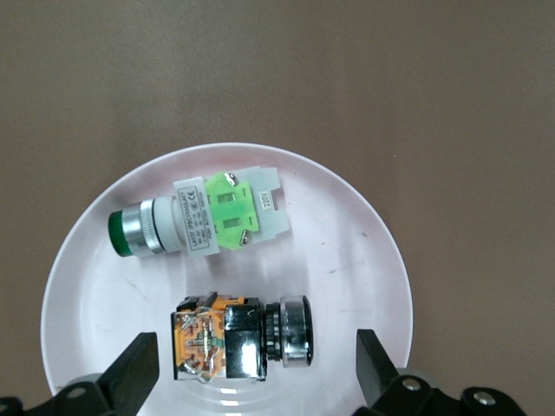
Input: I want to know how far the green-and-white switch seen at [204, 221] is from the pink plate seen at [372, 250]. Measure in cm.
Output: 9
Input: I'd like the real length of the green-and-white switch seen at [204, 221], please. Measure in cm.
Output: 8
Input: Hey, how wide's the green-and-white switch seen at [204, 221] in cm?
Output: 4
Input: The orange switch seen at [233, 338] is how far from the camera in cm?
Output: 16
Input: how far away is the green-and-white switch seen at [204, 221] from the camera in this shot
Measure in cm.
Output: 16
